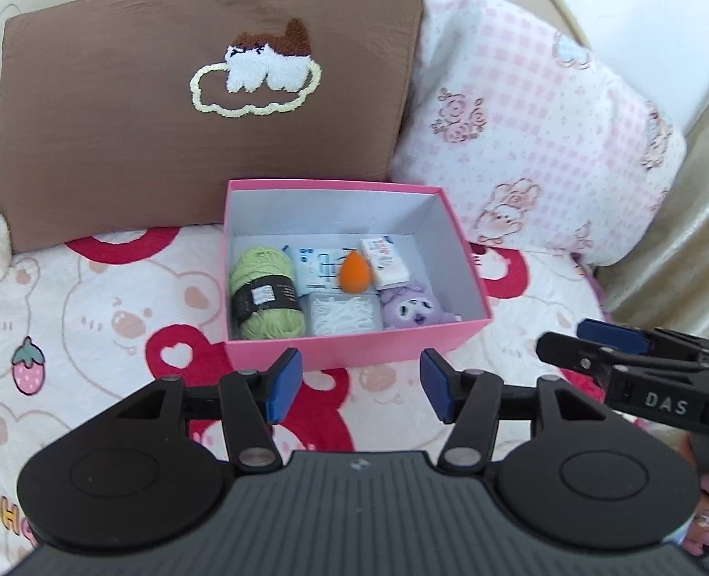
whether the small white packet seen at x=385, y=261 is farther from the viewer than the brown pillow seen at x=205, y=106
Yes.
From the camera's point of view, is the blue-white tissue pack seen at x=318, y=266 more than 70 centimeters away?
No.
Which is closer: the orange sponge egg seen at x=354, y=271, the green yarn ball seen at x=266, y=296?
The green yarn ball.
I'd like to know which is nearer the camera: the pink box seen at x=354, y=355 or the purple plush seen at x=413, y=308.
The pink box.
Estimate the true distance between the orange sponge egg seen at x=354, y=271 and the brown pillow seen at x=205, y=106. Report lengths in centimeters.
27.5 centimeters.
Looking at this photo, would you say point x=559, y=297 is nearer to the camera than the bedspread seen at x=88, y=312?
No.
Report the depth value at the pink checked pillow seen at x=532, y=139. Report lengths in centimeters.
44.0 centimeters.
